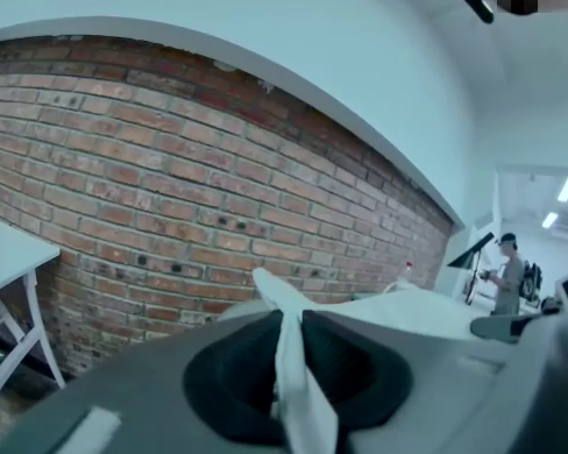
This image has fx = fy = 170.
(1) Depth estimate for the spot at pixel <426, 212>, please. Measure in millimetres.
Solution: Around 1014mm.
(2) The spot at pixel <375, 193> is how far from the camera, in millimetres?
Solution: Around 767mm.
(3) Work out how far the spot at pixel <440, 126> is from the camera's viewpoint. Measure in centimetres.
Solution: Around 73.7cm.
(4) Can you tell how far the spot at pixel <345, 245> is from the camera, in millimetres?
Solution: Around 744mm.
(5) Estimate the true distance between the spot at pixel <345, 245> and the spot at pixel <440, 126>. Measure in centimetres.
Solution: Around 94.7cm.
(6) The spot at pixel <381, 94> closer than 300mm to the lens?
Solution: No.
